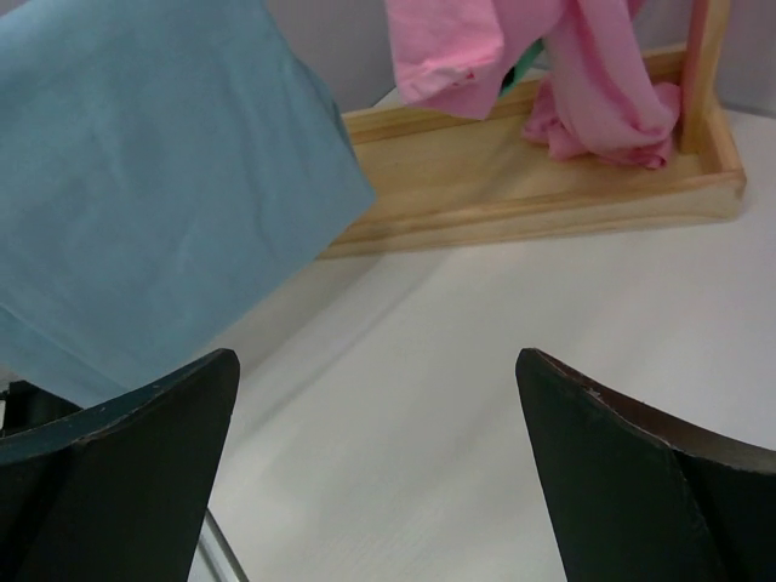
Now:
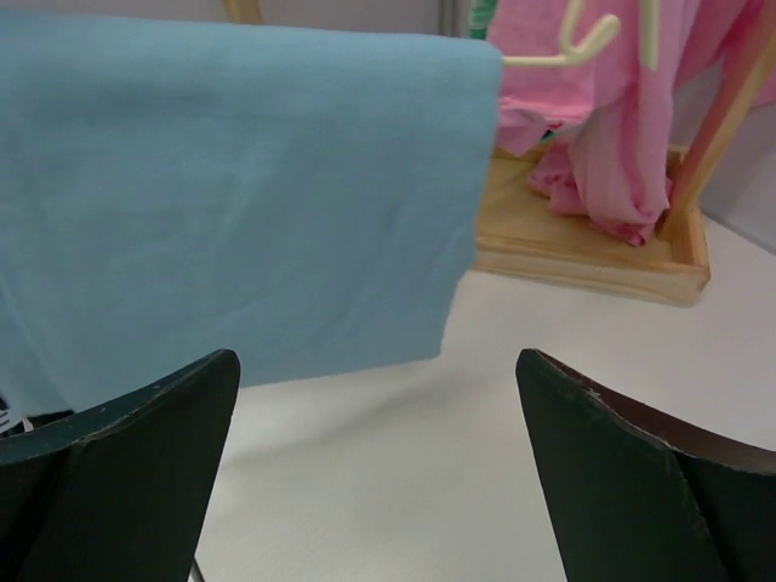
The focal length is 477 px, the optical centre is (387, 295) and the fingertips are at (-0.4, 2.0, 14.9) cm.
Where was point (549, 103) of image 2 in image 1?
[460, 52]
